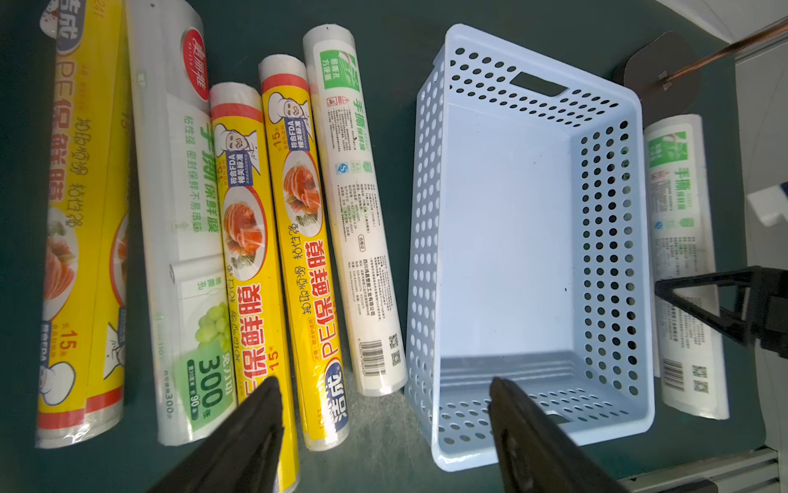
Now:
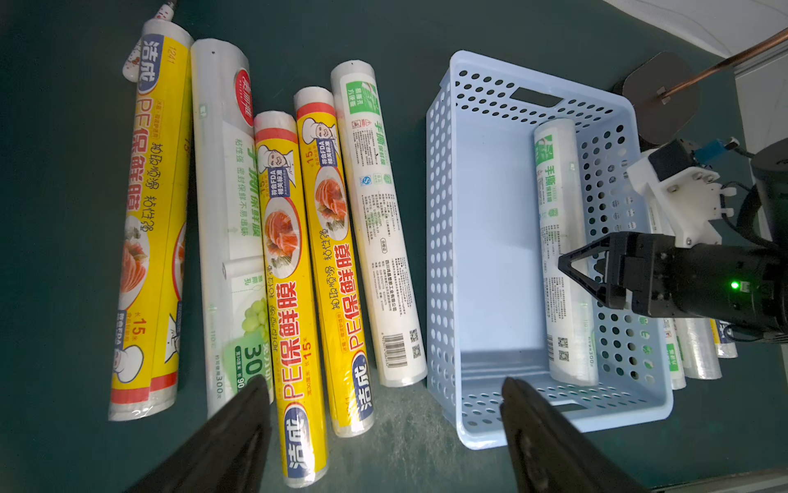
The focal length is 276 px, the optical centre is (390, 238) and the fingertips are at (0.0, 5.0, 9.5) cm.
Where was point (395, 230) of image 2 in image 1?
[375, 225]
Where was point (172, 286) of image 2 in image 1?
[111, 290]
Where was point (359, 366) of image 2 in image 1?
[333, 375]
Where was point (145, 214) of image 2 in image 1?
[70, 206]
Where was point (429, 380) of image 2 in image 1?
[407, 389]
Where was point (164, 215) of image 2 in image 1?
[96, 207]
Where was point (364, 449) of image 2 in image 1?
[339, 456]
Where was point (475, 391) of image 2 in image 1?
[454, 398]
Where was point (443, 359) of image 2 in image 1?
[422, 369]
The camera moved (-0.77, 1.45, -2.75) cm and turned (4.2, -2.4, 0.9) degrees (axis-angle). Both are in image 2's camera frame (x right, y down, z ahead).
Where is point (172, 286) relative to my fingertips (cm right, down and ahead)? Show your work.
Match in image 1: (111, 290)
Lens distortion: small
Without the rotation = (111, 290) rotated by (-4.2, 2.4, -0.9) degrees = (130, 313)
Parallax in x = 130 - 172 = -42 px
Pixels from centre = 130 - 390 = -260 px
Depth = (focal length · move right - pixels from centre · move ahead) / parallax = (276 · (-0.77) - (-260) · (-2.75)) / (-42) = (-212.52 - 715) / (-42) = -927.52 / (-42) = 22.1 cm
Right of the camera ≈ -17.4 cm
Down from the camera ≈ 3.6 cm
Offset = (right, down, depth) - fingertips = (-17.4, 3.6, 22.1) - (0.0, 5.0, 9.5) = (-17.4, -1.4, 12.6) cm
Between the fingers? no
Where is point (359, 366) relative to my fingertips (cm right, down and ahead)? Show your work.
Match in image 1: (333, 375)
Lens distortion: small
Without the rotation = (333, 375) rotated by (-4.2, 2.4, -0.9) degrees = (345, 401)
Parallax in y = 401 - 366 = 35 px
Pixels from centre = 401 - 238 = 163 px
Depth = (focal length · move down - pixels from centre · move ahead) / parallax = (276 · 1.45 - 163 · (-2.75)) / 35 = (400.2 - (-448.25)) / 35 = 848.45 / 35 = 24.2 cm
Right of the camera ≈ -2.7 cm
Down from the camera ≈ 10.5 cm
Offset = (right, down, depth) - fingertips = (-2.7, 10.5, 24.2) - (0.0, 5.0, 9.5) = (-2.7, 5.5, 14.7) cm
Between the fingers? no
